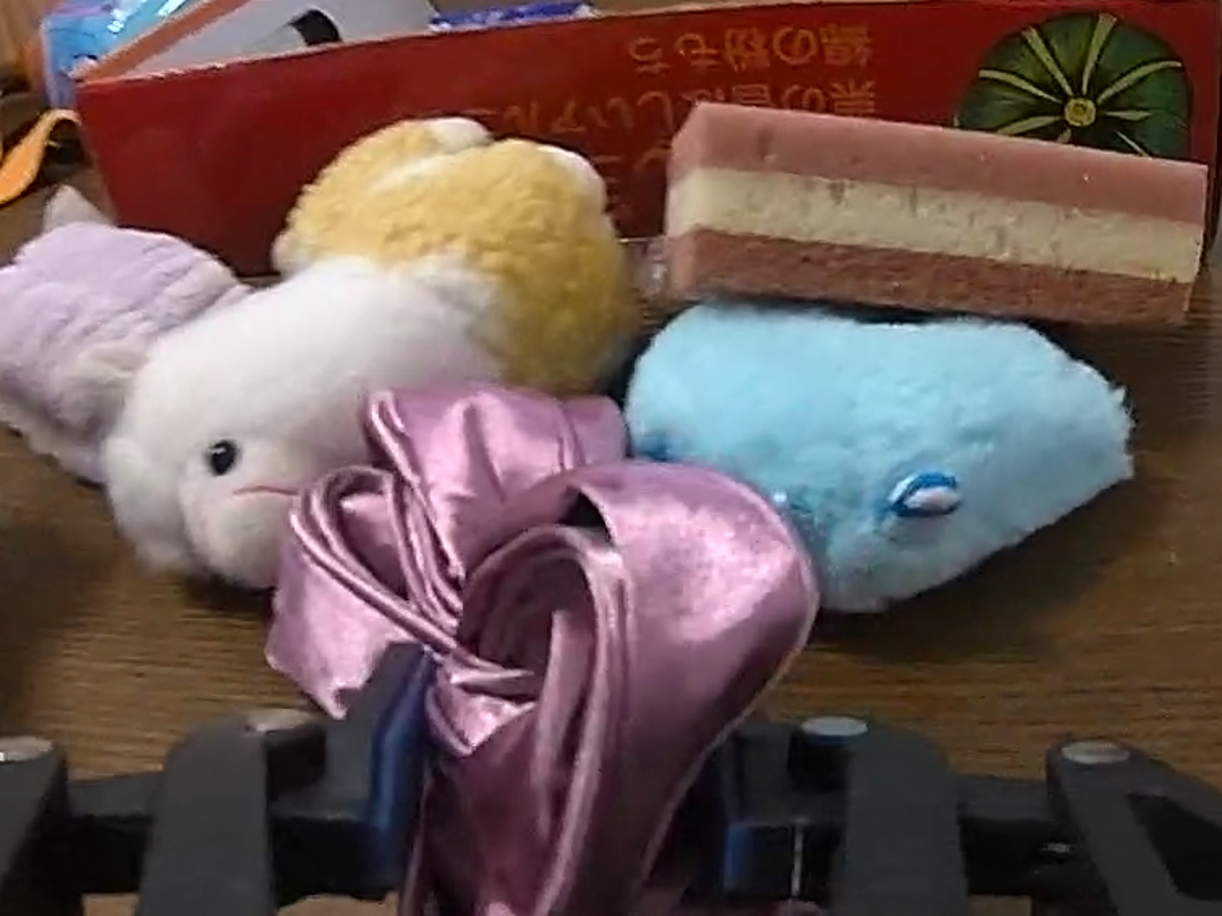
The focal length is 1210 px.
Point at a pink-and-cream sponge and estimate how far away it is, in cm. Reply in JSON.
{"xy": [936, 217], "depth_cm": 20.1}
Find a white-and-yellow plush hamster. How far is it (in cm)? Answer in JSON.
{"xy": [377, 339], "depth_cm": 21.7}
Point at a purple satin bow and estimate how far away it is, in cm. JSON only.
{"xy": [555, 597], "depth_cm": 11.9}
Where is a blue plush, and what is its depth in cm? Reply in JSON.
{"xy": [879, 436], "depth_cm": 17.7}
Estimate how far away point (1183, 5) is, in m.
0.236
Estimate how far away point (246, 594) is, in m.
0.230
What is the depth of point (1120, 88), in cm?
25.1
